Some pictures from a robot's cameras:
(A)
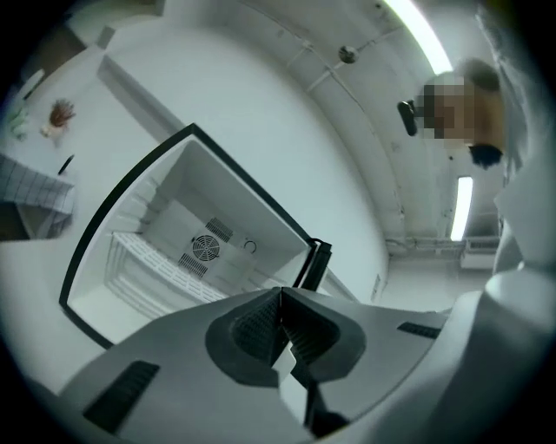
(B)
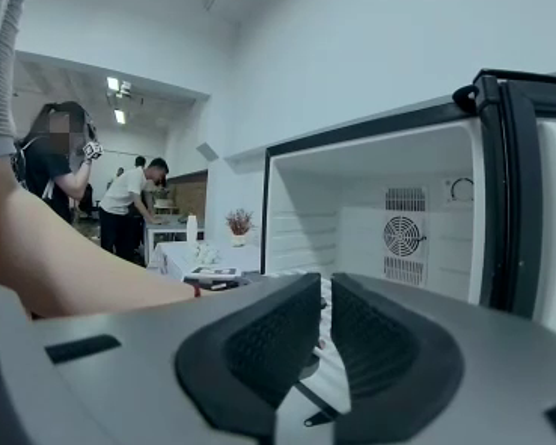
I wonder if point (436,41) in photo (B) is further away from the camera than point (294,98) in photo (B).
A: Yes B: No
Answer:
B: No
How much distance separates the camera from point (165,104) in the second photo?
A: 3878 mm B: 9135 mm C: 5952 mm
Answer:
A: 3878 mm
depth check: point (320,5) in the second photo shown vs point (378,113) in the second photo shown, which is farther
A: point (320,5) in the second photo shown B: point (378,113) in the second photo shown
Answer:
A: point (320,5) in the second photo shown
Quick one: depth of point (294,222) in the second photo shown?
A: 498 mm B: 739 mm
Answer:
A: 498 mm
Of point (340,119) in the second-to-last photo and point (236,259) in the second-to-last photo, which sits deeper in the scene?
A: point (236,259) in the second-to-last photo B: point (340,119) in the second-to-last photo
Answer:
B: point (340,119) in the second-to-last photo
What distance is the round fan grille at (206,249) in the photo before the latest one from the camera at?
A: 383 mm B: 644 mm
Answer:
A: 383 mm
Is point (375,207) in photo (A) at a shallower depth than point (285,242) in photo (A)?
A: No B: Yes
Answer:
A: No
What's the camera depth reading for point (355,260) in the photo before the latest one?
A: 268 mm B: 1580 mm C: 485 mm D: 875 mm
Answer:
B: 1580 mm
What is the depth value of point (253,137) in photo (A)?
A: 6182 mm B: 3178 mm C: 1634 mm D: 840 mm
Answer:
D: 840 mm
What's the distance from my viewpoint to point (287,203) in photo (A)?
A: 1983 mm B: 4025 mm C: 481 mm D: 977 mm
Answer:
D: 977 mm
